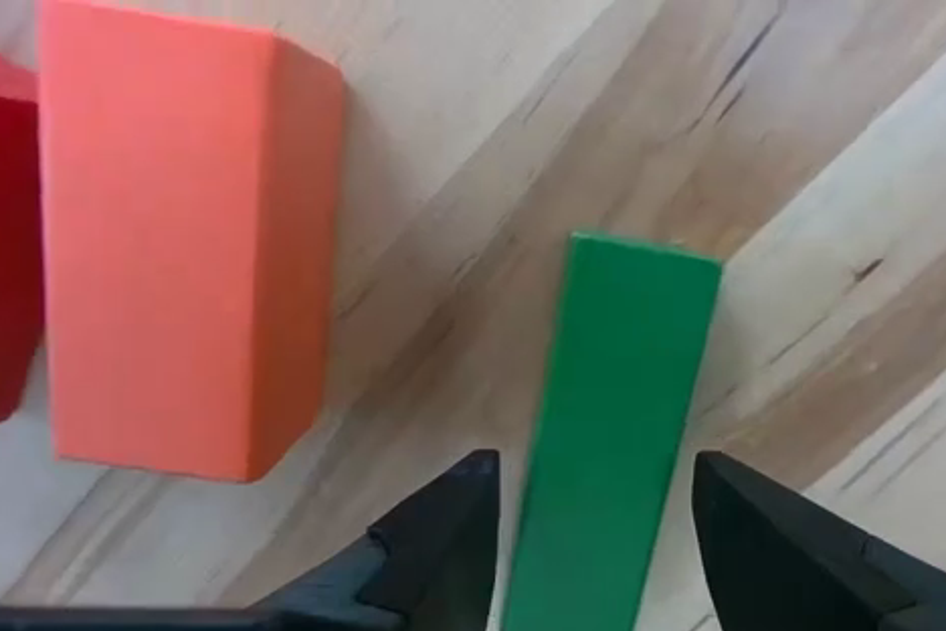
offset from gripper axis to the salmon bar located at (191, 231) (m): left by 0.054, up by 0.044
